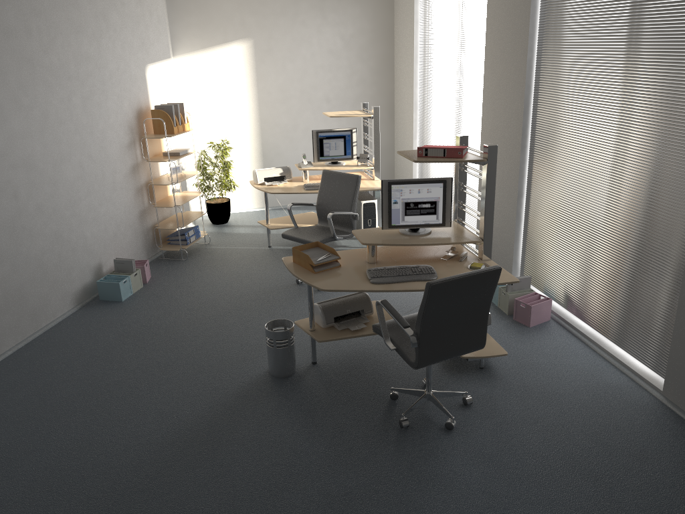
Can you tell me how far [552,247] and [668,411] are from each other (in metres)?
1.72

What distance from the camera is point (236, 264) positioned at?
256 inches

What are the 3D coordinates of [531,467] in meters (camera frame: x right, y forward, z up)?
(1.05, 3.31, -1.17)

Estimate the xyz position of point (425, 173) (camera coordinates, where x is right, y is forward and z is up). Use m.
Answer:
(1.09, 7.84, 1.11)

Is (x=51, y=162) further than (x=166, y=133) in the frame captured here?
No

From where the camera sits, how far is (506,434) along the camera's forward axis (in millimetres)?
3594

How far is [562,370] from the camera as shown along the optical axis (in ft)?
13.9

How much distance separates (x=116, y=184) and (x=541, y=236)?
13.7ft

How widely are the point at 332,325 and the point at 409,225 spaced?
93cm

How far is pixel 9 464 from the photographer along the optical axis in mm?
3478

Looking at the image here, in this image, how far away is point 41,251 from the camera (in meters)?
5.06

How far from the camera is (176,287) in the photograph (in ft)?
19.5

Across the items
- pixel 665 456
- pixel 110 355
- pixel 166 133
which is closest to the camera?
pixel 665 456

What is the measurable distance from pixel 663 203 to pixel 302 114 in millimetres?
5476

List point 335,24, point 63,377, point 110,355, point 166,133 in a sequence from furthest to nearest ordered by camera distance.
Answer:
point 335,24
point 166,133
point 110,355
point 63,377

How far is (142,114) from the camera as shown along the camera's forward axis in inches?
253

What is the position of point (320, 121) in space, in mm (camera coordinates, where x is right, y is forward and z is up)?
(-307, 8381, 1914)

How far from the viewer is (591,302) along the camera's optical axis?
15.2 ft

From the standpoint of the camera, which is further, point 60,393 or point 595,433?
point 60,393

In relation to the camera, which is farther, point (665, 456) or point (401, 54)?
point (401, 54)

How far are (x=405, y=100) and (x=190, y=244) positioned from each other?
352cm

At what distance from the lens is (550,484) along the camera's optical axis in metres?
3.18

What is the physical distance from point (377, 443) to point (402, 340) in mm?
626
